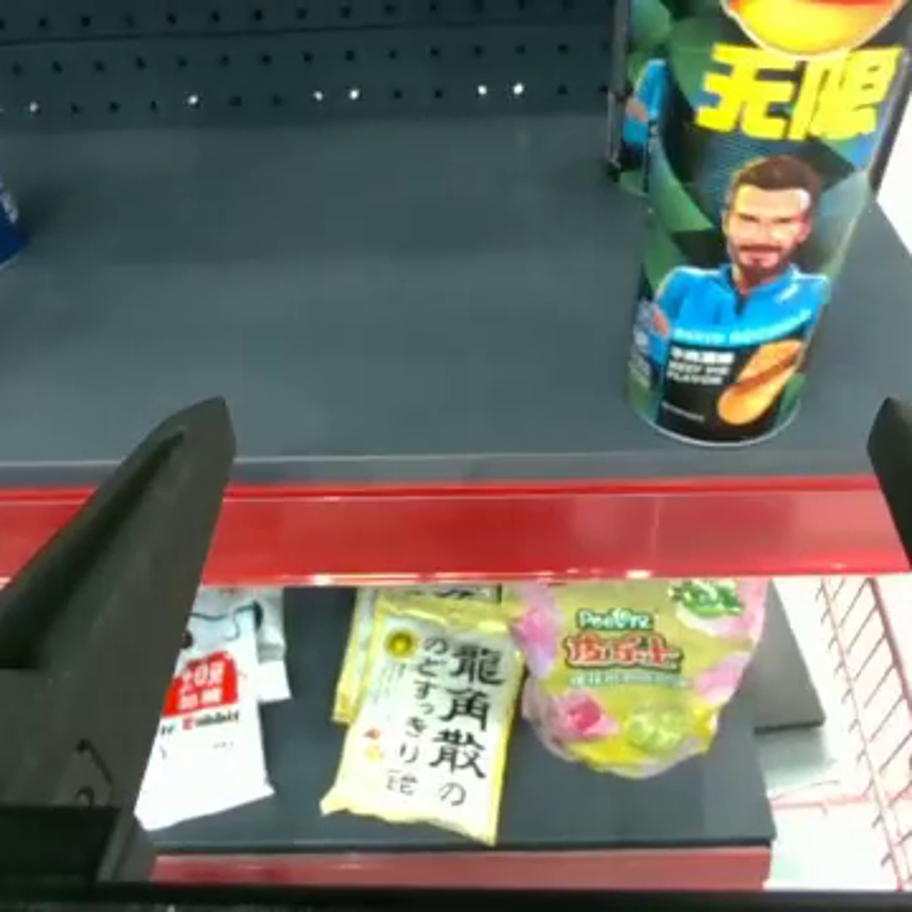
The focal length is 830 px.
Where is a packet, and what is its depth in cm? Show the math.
Location: (634, 647)
Opposite edges: (530, 678), (741, 678)
Size in the image = 741 - 530 = 211 px
Real size: about 14.9 cm
Distance from the camera = focal length * real size / size in the image = 830 * 14.9 / 211 = 58.6 cm
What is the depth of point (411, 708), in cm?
67.4
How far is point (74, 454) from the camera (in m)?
0.300
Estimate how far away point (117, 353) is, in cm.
34.8
